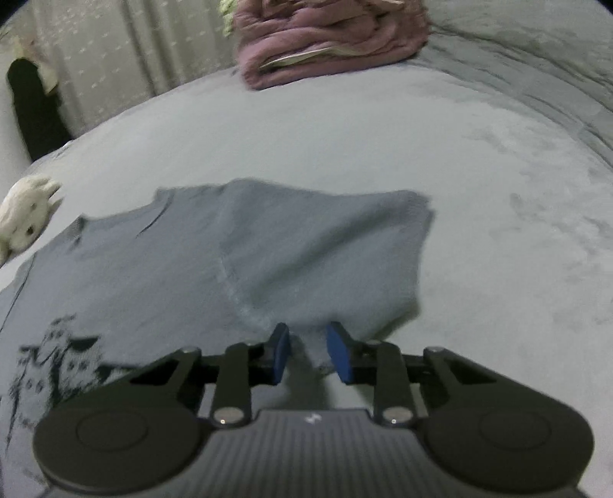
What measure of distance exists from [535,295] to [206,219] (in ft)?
0.922

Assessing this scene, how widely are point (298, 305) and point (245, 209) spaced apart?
4.39 inches

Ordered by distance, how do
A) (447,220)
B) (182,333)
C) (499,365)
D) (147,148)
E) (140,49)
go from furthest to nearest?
1. (140,49)
2. (147,148)
3. (447,220)
4. (182,333)
5. (499,365)

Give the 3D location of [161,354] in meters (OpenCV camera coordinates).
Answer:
(-0.104, 0.062, 0.169)

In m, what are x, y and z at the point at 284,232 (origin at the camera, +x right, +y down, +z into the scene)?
(-0.022, -0.024, 0.219)

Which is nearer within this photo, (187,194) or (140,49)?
(187,194)

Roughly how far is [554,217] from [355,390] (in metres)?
0.232

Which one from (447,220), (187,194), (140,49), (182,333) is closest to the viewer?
(182,333)

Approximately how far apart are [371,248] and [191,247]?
15.2cm

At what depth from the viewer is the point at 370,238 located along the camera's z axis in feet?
0.657

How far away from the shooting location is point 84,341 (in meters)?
0.181

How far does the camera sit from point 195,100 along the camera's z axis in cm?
68.3

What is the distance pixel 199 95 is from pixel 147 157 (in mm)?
445

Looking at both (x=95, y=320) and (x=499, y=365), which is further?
(x=95, y=320)

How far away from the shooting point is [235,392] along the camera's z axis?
0.065m

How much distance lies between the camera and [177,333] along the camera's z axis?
17.9cm

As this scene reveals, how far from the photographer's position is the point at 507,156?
25.5 cm

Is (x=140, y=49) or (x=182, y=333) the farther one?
(x=140, y=49)

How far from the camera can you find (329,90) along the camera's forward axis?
0.490 meters

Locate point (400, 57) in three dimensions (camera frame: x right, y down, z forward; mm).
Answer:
(238, -566, 606)

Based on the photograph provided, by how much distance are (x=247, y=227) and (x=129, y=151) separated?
507 mm

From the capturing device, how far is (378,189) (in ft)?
0.821

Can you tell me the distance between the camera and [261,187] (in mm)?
256
